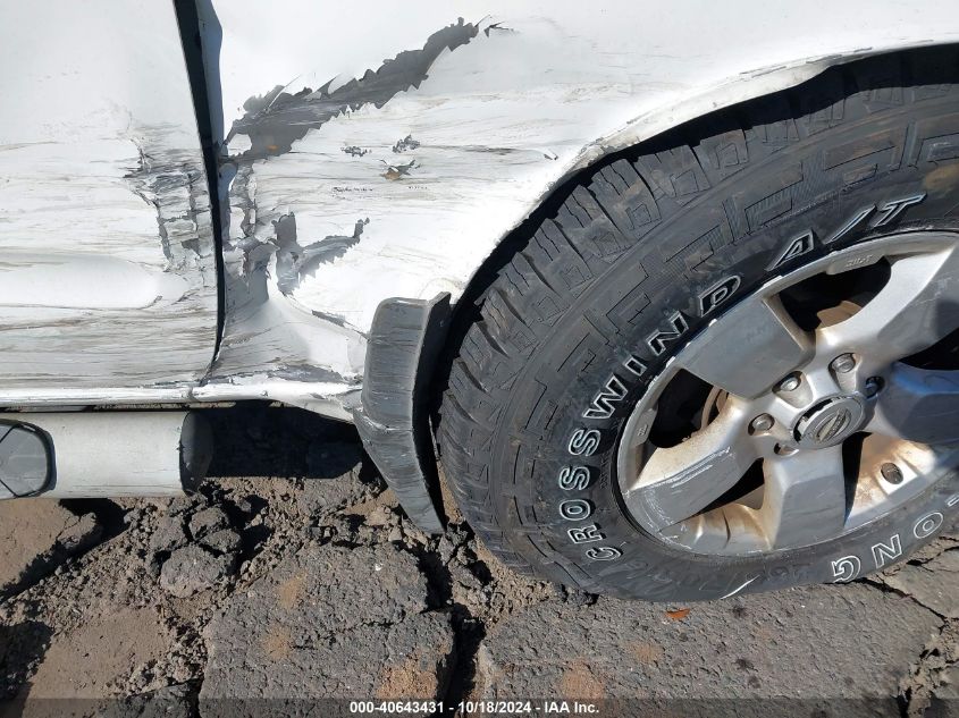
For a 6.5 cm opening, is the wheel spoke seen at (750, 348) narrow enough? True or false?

False.

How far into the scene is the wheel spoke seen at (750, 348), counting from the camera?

Depth: 127.6 cm.

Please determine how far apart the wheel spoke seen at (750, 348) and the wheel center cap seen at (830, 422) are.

About 15.0 cm apart.

